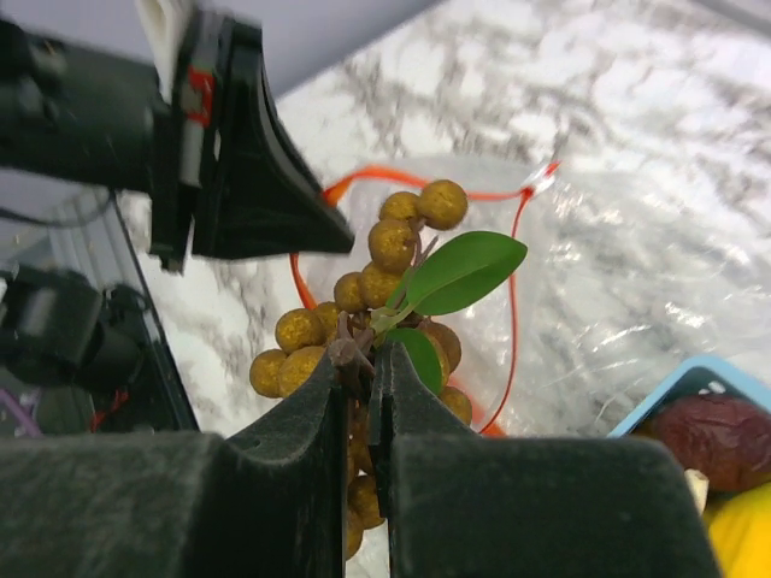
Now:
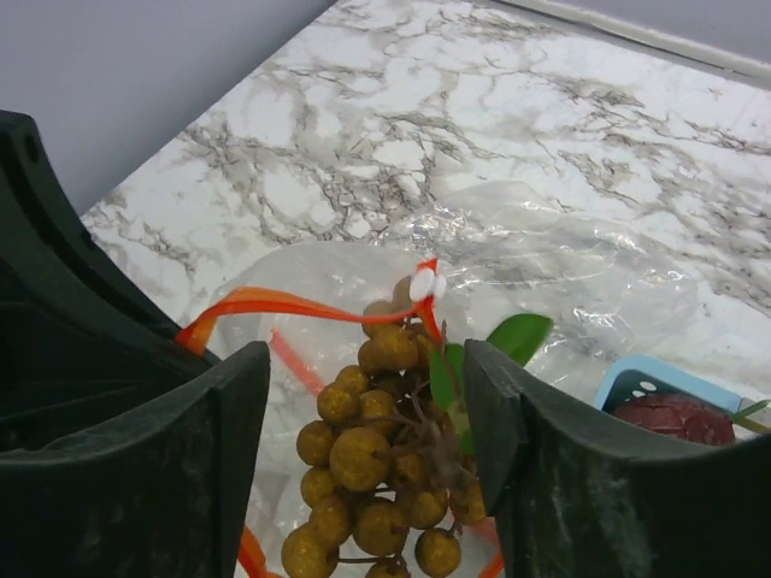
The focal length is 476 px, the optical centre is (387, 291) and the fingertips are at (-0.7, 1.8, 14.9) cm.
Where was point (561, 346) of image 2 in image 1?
[640, 335]
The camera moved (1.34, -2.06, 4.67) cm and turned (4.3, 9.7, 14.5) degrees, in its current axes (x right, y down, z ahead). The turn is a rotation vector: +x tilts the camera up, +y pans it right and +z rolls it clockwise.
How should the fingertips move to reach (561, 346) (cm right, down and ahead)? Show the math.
In image 1: (640, 335)
Lens distortion: small
With the camera's turn undone = (640, 335) rotated by (-4.3, -9.7, -14.5) degrees = (553, 316)
Disparity in y = 316 - 346 = -30 px
Pixels from centre = 316 - 291 = 25 px
Depth = (focal length * move down - pixels from centre * move ahead) / disparity = (476 * (-2.06) - 25 * 4.67) / (-30) = (-980.56 - 116.75) / (-30) = -1097.31 / (-30) = 36.6 cm
Right of the camera = (x - centre x) * depth / focal length = (561 - 387) * 36.6 / 476 = 13.4 cm
Down from the camera = (y - centre y) * depth / focal length = (346 - 291) * 36.6 / 476 = 4.2 cm
Offset = (right, down, depth) - fingertips = (13.4, 4.2, 36.6) - (-0.7, 1.8, 14.9) = (14.1, 2.4, 21.7) cm
Between the fingers? no
